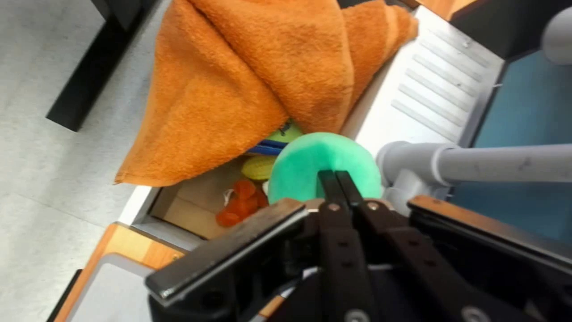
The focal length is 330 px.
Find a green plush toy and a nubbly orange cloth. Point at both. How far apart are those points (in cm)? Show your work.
Green plush toy: at (320, 151), depth ≈ 17.1 cm
Nubbly orange cloth: at (267, 61), depth ≈ 24.6 cm
Gap in the image plane ≈ 7.7 cm
Depth gap = 24.6 - 17.1 = 7.5 cm
Straight-line distance = √(gap in the image plane² + depth gap²) = √(7.7² + 7.5²) = 10.7 cm
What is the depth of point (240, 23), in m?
0.242
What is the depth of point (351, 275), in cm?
8.1
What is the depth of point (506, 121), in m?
0.266
